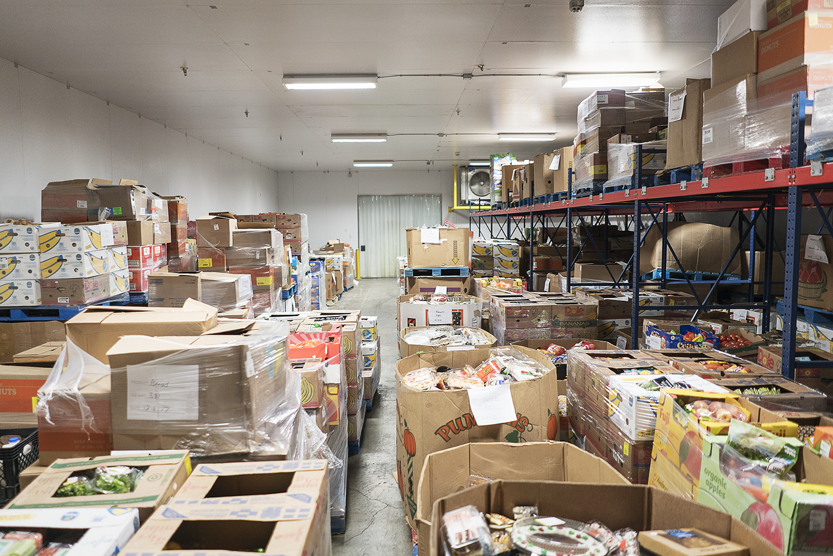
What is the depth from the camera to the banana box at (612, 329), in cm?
384.0
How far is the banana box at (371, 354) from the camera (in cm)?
437.1
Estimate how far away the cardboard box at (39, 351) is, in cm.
237.5
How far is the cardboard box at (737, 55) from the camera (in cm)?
231.1
